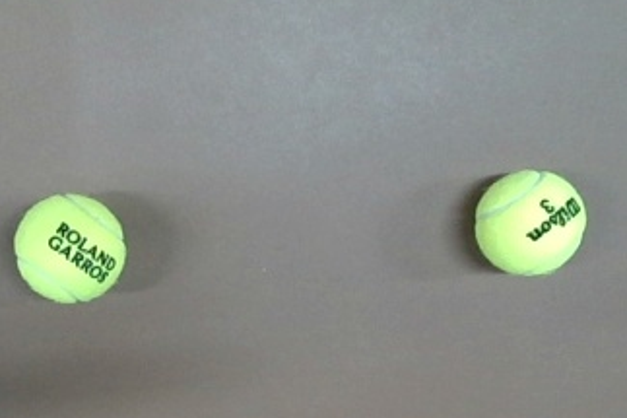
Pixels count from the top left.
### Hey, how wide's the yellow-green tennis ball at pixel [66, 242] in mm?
approx. 65 mm

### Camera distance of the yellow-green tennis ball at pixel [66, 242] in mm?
approx. 445 mm

